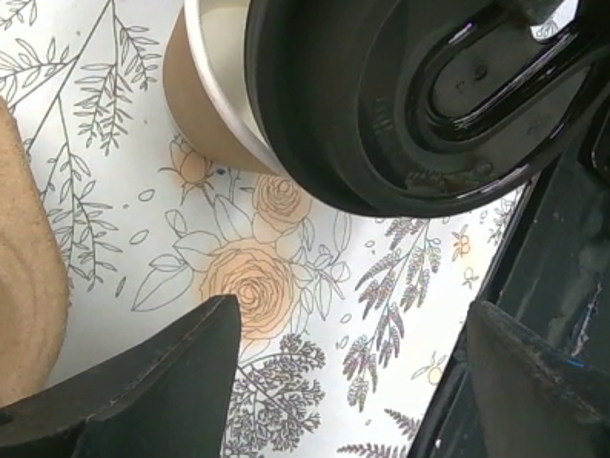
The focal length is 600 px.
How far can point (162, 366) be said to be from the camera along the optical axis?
9.9 cm

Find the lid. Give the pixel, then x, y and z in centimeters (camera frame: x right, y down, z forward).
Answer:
(430, 51), at (2.3, -3.3, 11.1)

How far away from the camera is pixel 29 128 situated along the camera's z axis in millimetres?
210

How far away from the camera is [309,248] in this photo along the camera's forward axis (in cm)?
25.5

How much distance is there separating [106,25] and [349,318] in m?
0.149

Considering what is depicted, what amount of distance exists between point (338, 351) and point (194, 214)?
0.086 meters

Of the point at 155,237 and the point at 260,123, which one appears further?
the point at 155,237

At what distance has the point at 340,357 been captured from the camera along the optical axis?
0.261 m

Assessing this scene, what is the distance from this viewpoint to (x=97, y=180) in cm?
21.9

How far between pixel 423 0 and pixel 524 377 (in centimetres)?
6.6

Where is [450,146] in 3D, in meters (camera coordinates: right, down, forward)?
(0.031, -0.018, 0.128)

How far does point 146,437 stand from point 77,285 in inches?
5.50

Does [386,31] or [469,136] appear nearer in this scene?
[386,31]

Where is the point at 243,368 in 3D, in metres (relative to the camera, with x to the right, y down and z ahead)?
(-0.024, 0.056, 0.243)

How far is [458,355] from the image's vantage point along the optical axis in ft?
0.962

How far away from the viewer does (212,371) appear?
0.126m

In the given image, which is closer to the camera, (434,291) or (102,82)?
(102,82)

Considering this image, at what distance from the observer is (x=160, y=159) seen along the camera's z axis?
22.8cm
